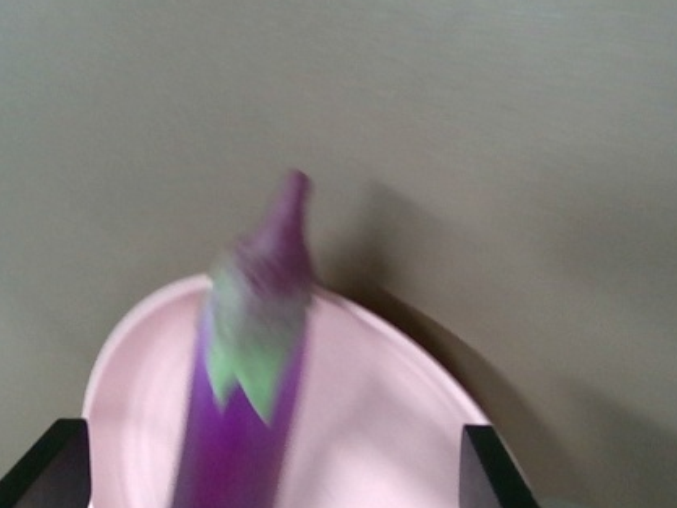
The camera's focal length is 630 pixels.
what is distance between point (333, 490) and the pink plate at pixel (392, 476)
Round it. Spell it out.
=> three centimetres
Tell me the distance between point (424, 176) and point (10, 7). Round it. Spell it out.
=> twenty-one centimetres
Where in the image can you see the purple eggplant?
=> (237, 461)
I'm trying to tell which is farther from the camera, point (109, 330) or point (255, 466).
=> point (109, 330)
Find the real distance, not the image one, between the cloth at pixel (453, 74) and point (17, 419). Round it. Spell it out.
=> not in view
